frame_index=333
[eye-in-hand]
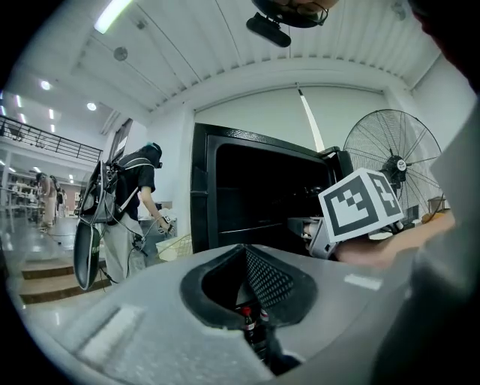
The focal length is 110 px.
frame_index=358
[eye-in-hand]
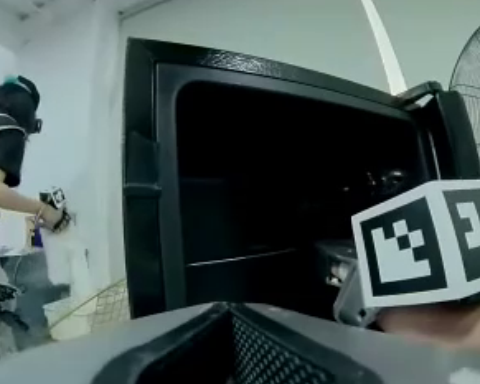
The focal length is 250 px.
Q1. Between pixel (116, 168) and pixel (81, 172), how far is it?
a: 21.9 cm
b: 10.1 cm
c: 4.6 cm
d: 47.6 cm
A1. a: 21.9 cm

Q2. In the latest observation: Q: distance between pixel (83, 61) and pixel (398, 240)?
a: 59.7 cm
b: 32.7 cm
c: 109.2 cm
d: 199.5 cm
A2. d: 199.5 cm

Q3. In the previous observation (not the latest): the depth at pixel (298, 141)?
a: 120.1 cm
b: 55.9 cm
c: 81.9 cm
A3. a: 120.1 cm

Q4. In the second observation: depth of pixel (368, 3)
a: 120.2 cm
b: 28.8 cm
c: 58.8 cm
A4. a: 120.2 cm

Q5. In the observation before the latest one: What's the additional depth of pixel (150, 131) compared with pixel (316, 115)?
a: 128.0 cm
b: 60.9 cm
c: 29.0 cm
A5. b: 60.9 cm

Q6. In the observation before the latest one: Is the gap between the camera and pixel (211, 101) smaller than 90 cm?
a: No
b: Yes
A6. a: No

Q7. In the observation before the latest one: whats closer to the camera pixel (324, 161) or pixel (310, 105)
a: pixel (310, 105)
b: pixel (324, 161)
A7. b: pixel (324, 161)

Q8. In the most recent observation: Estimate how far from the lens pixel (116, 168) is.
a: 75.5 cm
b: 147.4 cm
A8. b: 147.4 cm

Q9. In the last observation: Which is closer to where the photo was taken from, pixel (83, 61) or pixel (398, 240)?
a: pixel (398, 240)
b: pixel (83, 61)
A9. a: pixel (398, 240)

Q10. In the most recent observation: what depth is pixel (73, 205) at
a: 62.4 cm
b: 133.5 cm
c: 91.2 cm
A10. b: 133.5 cm

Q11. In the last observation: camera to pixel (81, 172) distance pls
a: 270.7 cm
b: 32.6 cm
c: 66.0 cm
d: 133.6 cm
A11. d: 133.6 cm

